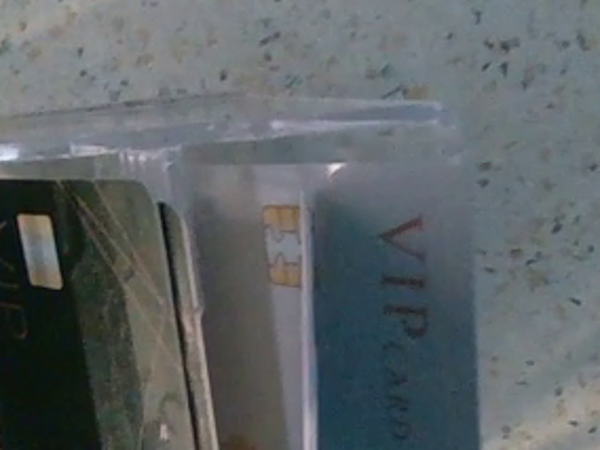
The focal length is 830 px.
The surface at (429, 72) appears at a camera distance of 16.1 cm.
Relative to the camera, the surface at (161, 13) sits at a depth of 15.5 cm.
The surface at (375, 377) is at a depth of 9.9 cm.
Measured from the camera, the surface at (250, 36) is 15.7 cm away.
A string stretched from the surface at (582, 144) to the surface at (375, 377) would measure 8.7 cm.
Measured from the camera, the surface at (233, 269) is 9.9 cm away.
